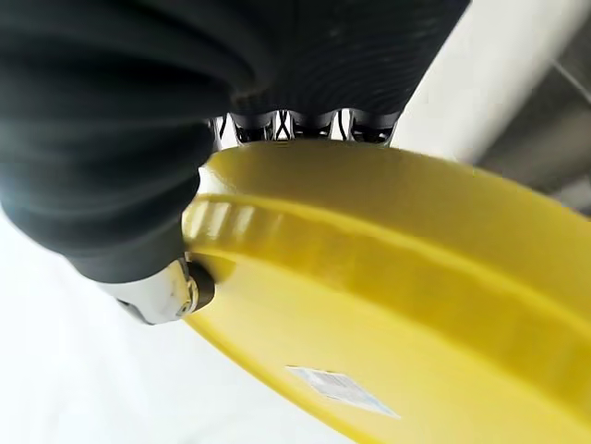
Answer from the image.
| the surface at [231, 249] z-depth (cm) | 8.2 |
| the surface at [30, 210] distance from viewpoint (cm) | 5.2 |
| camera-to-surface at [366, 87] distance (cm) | 7.7 |
